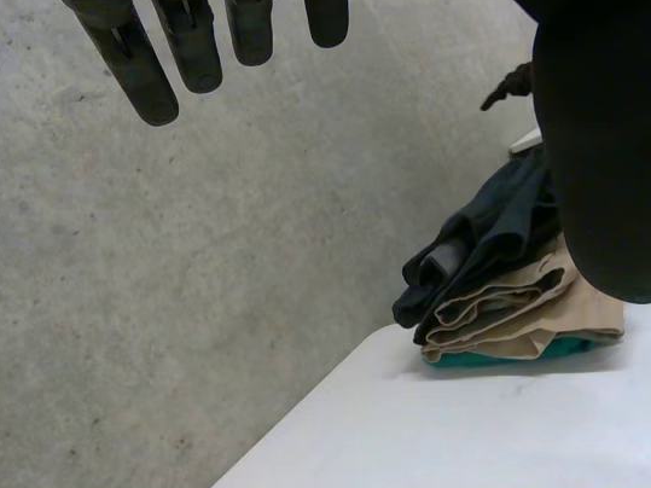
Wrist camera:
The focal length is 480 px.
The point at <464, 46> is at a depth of 1.594 metres.
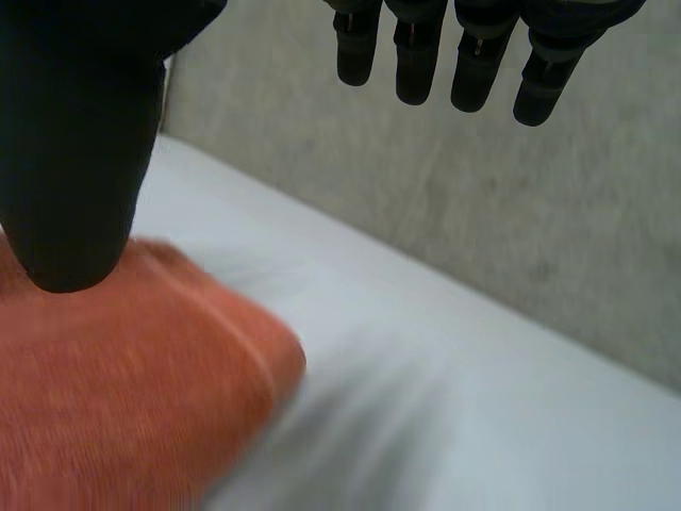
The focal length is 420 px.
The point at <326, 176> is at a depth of 0.718 metres.
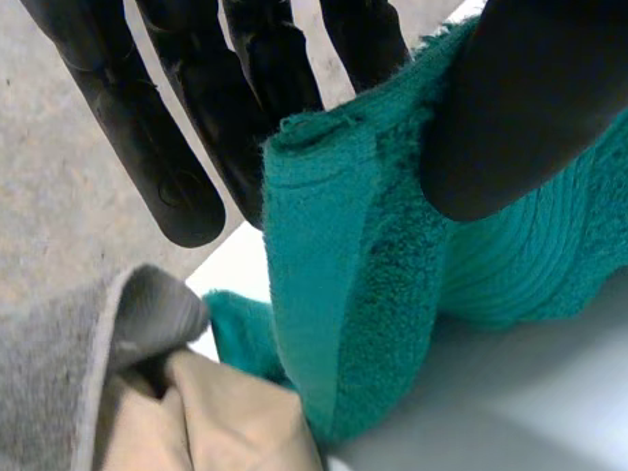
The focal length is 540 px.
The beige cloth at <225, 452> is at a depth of 0.239 metres.
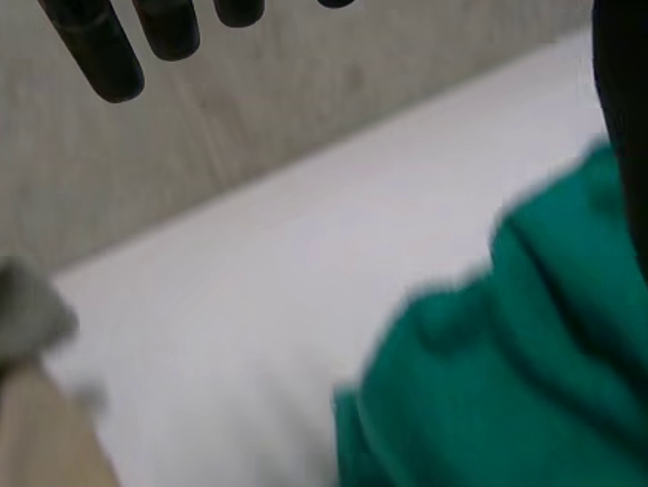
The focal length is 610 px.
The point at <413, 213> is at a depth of 0.504 metres.
